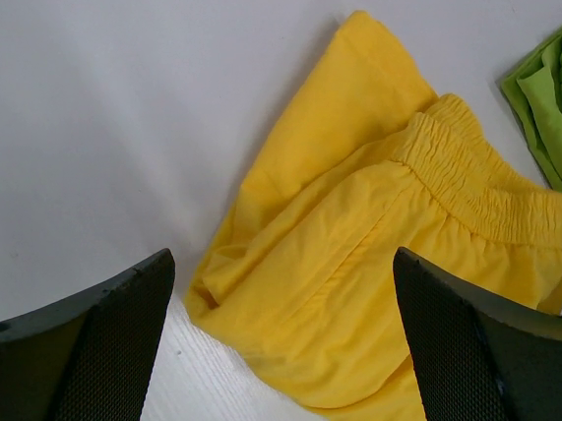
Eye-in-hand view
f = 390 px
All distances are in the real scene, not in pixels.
The segment joining point (536, 57) and point (374, 230) has a length of 29 cm.
Measured from the camera, point (416, 157) is 28 cm away.
Taking depth into account, point (222, 204) and point (416, 157) are 14 cm apart.
